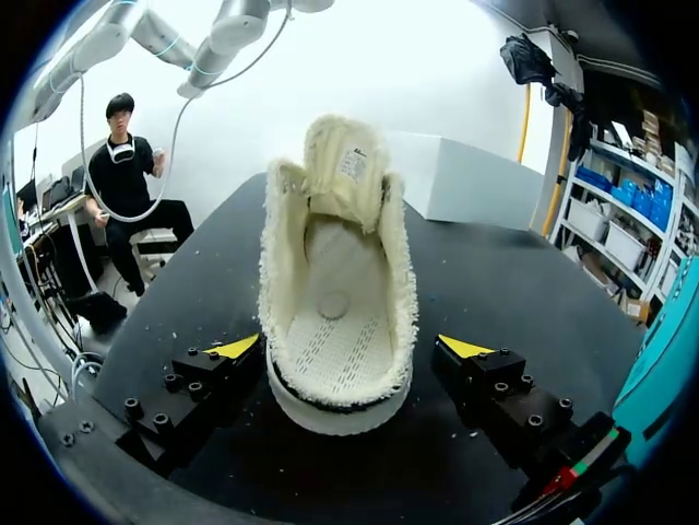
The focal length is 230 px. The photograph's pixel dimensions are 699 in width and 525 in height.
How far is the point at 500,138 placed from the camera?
1.36 meters

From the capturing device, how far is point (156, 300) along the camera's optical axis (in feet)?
0.48

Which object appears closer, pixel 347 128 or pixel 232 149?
pixel 347 128

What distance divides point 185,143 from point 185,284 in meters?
1.71

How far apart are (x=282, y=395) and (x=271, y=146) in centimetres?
159.4

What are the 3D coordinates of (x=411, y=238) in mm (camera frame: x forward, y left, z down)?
(295, -79, -28)

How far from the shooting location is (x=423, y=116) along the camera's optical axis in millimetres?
1319

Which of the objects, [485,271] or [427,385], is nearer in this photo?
[427,385]

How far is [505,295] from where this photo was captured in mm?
202

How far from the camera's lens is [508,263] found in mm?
267

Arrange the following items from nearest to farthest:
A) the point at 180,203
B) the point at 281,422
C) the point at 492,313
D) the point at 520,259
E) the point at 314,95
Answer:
the point at 281,422, the point at 492,313, the point at 520,259, the point at 180,203, the point at 314,95

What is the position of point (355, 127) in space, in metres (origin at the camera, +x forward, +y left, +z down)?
(0.160, -0.004, -0.104)

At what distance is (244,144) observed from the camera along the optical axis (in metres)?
1.31

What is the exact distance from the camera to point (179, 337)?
0.405 ft

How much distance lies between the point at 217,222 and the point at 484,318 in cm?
35.1

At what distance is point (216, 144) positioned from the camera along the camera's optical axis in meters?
1.27

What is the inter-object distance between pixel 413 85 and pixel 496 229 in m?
1.40
